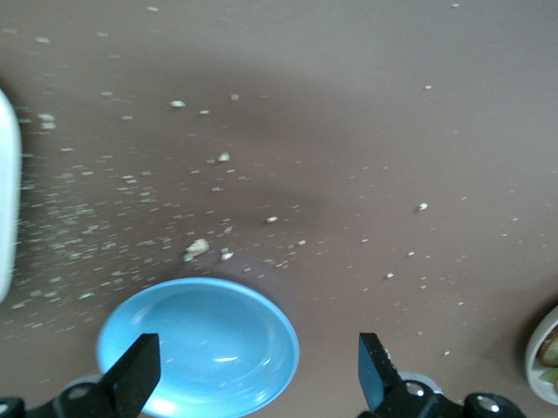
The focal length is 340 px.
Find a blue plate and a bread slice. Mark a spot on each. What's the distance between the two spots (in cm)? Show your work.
Blue plate: at (229, 344), depth ≈ 36.1 cm
Bread slice: at (543, 356), depth ≈ 37.6 cm
Offset across the image ≈ 35.0 cm
Depth offset = 37.6 − 36.1 = 1.5 cm
Distance = √(offset across the image² + depth offset²) = √(35.0² + 1.5²) = 35.0 cm
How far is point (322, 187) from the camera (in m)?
0.30
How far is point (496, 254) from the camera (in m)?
0.34
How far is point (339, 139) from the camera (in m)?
0.28
